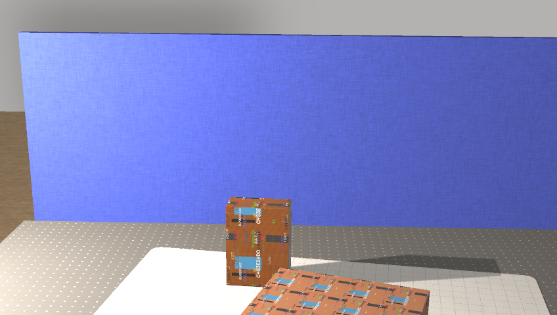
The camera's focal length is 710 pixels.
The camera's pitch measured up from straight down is 74°.
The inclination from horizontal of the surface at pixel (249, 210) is 88°.
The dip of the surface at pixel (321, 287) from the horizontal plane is 0°.
